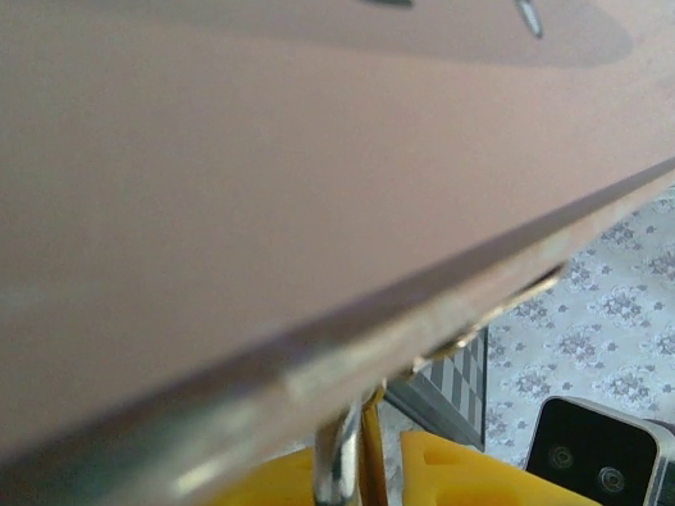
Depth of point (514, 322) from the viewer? It's 74.8 centimetres away.
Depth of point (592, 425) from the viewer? It's 15.2 centimetres away.
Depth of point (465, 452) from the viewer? It's 7.7 centimetres away.
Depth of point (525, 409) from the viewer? It's 71.0 centimetres away.
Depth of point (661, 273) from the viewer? It's 68.2 centimetres away.
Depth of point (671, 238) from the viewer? It's 68.7 centimetres away.
